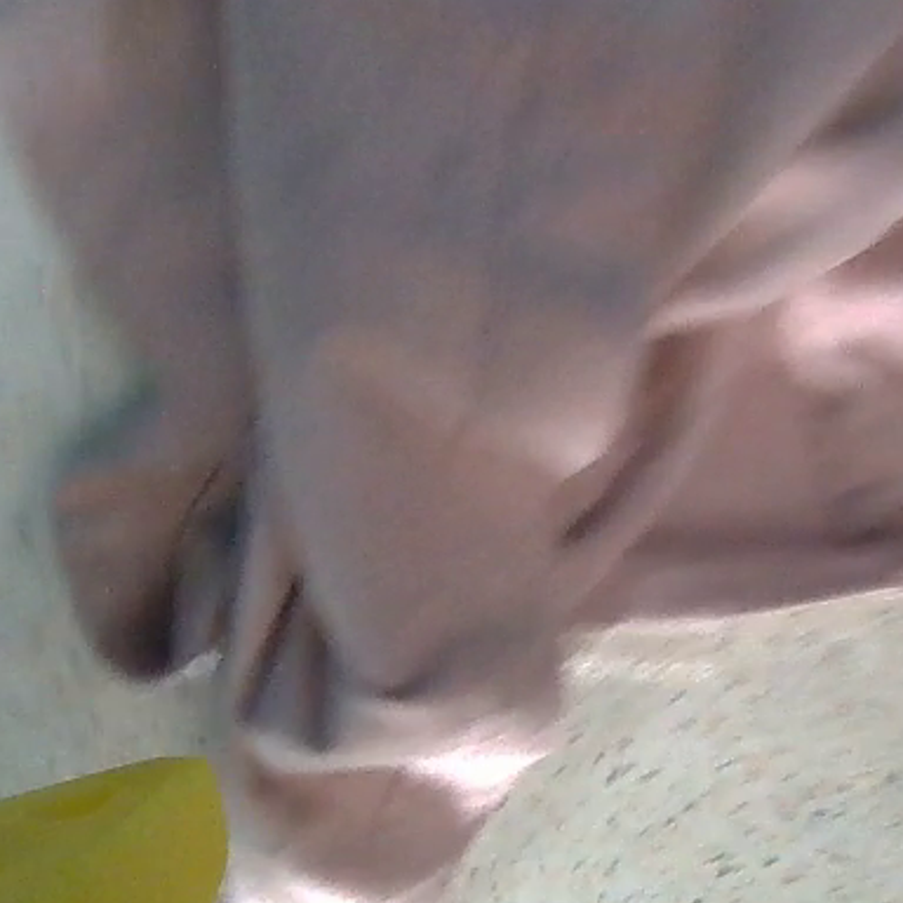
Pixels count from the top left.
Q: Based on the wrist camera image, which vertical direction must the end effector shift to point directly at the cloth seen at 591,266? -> up
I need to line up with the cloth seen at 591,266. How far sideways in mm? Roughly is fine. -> 2 left
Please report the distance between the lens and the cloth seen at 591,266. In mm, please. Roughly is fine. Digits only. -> 190
